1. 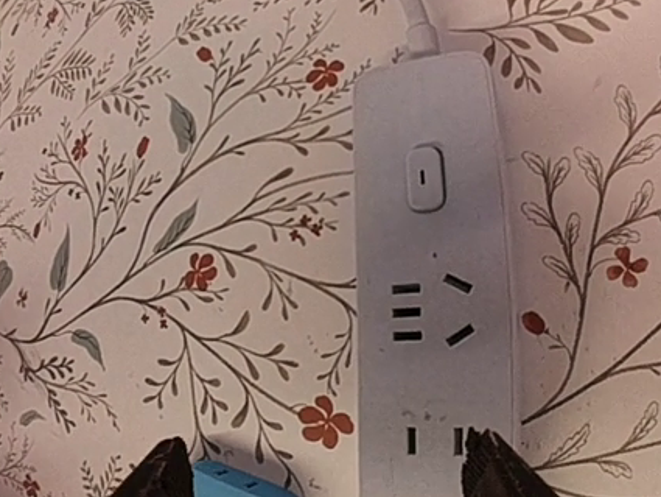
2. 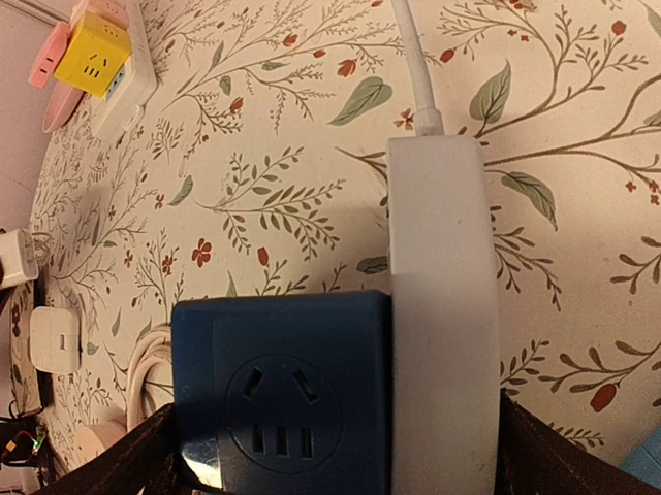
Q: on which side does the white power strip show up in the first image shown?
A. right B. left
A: A.
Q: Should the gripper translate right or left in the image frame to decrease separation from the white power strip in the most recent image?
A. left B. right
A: B.
